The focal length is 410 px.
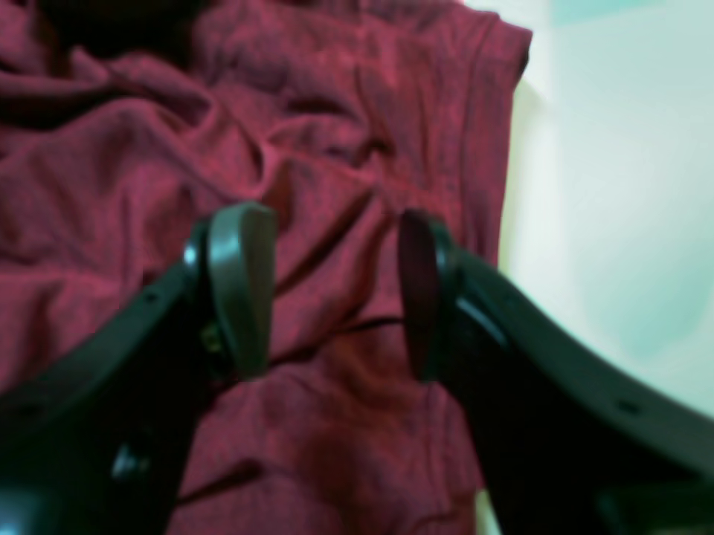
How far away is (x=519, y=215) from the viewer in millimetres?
187

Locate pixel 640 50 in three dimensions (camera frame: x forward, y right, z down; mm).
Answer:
(219, 147, -113)

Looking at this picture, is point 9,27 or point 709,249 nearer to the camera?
point 9,27

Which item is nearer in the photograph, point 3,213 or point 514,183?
point 3,213

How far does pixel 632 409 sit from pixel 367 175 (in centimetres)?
13.3

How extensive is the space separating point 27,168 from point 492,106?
18.9cm

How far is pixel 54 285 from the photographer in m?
0.141

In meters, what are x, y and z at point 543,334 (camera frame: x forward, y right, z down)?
(0.069, 0.031, 0.011)

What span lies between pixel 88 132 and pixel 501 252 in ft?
0.572

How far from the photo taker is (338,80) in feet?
0.563

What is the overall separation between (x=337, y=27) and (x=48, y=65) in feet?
0.390

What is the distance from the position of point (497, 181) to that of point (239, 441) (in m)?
0.146

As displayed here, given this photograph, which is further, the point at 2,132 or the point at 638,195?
the point at 638,195

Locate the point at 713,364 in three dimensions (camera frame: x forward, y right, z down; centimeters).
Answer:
(19.6, 16.5, 4.5)

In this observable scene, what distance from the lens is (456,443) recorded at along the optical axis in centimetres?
15.7

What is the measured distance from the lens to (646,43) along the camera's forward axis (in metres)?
0.221

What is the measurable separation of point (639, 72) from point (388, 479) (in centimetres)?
23.2

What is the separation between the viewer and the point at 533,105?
199 mm

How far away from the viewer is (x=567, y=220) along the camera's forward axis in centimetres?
19.2

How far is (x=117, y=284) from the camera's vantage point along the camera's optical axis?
145 mm

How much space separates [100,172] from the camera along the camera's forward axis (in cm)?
15.0
